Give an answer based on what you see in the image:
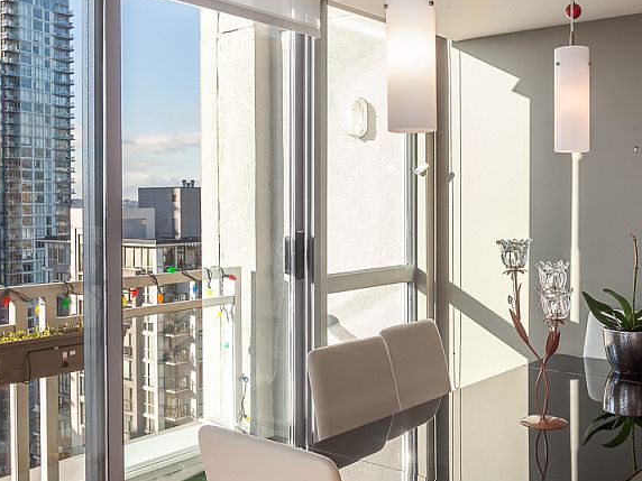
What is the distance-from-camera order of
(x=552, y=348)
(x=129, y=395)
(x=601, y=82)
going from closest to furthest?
1. (x=552, y=348)
2. (x=129, y=395)
3. (x=601, y=82)

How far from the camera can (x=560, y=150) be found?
228 centimetres

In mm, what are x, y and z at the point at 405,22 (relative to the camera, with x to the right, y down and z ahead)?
(192, -489, 1724)

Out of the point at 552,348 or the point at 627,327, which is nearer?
the point at 552,348

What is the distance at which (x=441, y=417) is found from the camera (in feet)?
7.90

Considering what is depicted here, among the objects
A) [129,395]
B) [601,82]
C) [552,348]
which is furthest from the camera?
[601,82]

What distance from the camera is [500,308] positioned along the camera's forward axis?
365 cm

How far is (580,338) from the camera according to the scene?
337 centimetres

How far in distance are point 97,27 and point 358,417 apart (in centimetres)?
149

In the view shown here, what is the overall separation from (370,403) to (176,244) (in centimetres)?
87

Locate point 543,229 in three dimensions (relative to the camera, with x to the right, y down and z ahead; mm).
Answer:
(1025, -52, 3471)

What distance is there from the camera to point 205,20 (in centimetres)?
281

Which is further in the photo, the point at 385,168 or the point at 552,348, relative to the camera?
the point at 385,168

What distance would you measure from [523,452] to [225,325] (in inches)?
51.2

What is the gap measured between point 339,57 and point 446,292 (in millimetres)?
1283

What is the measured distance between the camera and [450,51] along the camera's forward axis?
12.5 feet

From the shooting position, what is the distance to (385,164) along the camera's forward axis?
12.3ft

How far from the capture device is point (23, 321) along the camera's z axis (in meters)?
2.32

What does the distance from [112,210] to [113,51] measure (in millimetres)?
501

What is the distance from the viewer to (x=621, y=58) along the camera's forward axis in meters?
3.20

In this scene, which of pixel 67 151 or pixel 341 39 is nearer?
pixel 67 151

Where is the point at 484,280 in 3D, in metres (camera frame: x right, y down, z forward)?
(0.80, 0.20, 3.71)

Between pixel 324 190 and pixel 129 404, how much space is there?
3.83ft
